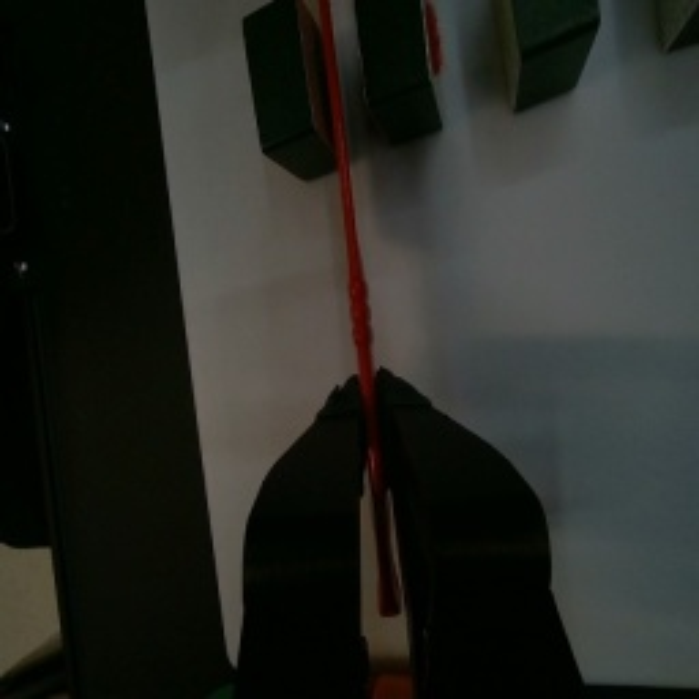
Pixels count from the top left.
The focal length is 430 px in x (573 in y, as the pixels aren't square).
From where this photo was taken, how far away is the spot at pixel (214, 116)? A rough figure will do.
19 cm
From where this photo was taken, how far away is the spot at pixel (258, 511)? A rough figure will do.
7 cm
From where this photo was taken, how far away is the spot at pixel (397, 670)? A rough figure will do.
17 cm
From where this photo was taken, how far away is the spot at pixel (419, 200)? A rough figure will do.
16 cm
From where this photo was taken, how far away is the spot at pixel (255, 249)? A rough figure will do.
18 cm
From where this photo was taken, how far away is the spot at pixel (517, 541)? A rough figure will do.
7 cm
